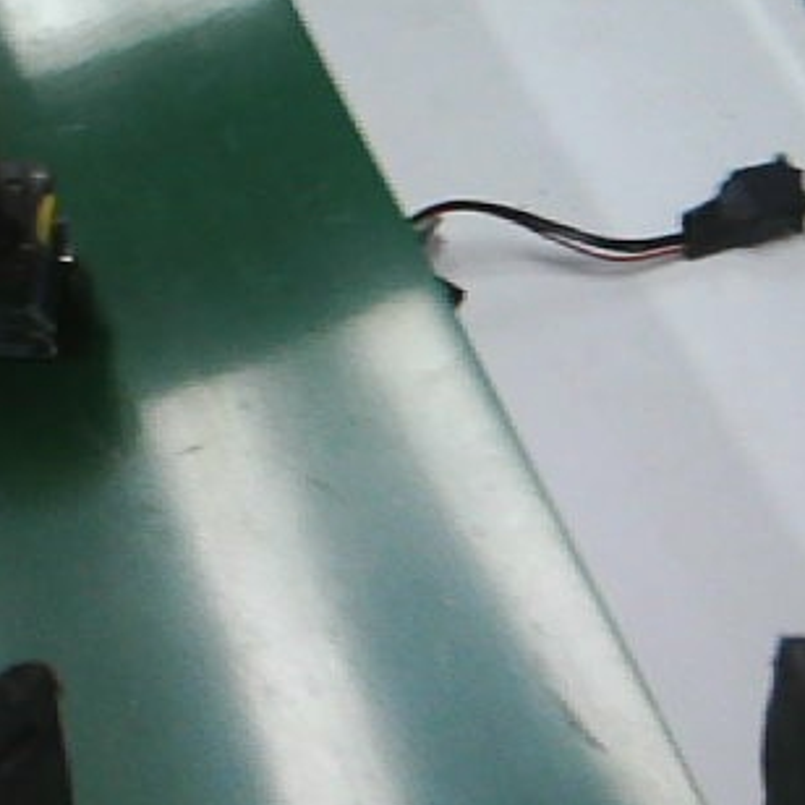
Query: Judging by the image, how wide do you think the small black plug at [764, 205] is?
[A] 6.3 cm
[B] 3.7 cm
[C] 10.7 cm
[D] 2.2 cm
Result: [D] 2.2 cm
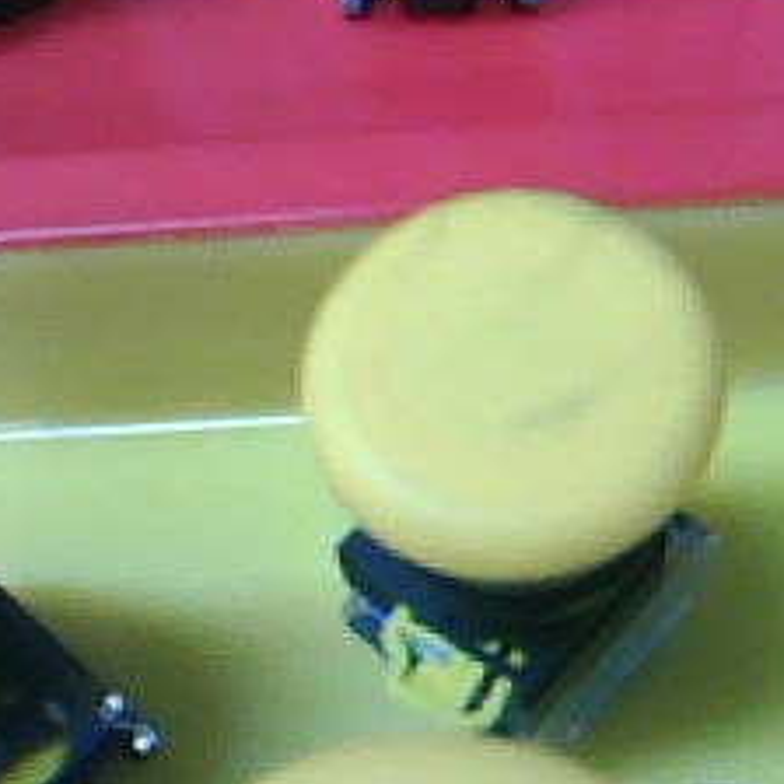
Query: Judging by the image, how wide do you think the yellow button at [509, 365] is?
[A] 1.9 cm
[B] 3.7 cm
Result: [B] 3.7 cm
